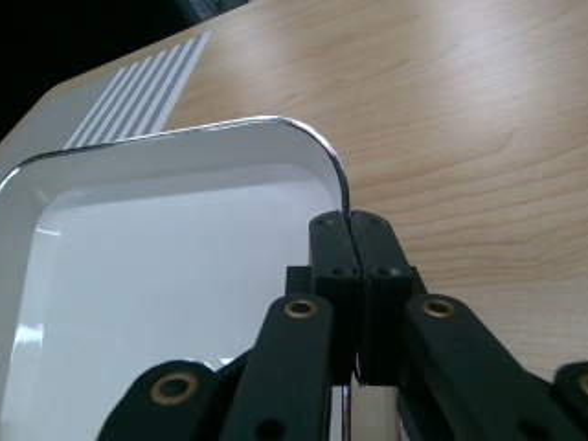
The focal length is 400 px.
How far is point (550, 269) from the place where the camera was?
14.4 cm

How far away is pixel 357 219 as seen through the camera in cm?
10.3

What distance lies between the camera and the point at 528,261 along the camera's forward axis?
149mm

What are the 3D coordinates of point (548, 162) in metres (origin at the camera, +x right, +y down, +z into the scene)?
(0.114, -0.026, 0.172)

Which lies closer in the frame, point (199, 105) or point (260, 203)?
point (260, 203)

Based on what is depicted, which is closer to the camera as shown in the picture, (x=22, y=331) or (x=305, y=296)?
(x=305, y=296)

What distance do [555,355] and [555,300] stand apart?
2.0 cm

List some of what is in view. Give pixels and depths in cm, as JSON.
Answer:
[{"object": "tray", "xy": [153, 276], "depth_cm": 17.2}]

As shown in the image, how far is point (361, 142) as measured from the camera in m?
0.237

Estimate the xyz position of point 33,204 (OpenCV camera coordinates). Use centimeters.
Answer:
(-12.6, -0.8, 19.9)

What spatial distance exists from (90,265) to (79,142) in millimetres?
305

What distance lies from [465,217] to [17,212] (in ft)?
0.677

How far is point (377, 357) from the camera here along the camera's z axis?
7.8 cm

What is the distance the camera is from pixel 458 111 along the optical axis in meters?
0.218

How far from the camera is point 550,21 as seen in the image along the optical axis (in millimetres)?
231

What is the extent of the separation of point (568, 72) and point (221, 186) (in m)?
0.187

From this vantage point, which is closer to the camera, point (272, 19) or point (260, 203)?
point (260, 203)

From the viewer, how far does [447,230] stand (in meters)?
0.174
